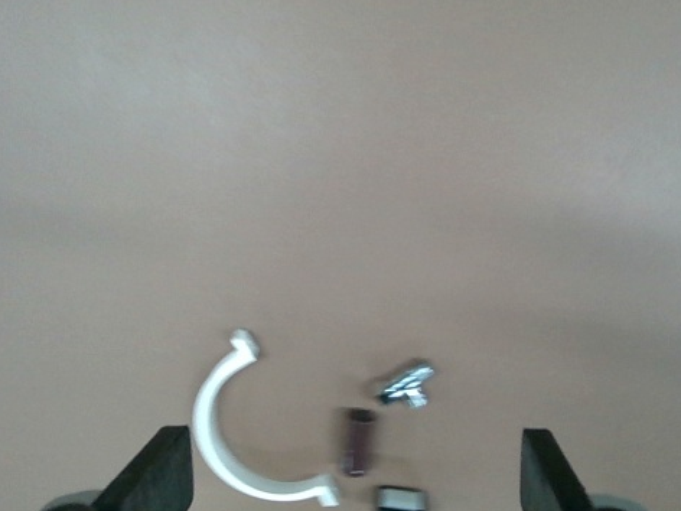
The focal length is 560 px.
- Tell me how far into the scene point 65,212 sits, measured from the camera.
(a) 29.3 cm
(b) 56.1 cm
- (b)
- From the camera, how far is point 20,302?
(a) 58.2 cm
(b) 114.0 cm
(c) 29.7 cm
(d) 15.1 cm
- (a)
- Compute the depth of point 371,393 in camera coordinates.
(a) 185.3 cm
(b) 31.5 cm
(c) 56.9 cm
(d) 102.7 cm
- (c)
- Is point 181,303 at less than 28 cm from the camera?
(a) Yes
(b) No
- (b)
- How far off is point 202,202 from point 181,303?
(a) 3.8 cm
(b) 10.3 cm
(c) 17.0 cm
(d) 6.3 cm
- (b)
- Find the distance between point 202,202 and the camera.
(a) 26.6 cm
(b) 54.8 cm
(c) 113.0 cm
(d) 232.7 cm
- (b)
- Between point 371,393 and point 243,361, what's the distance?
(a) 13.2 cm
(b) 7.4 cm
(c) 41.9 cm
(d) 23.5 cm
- (a)
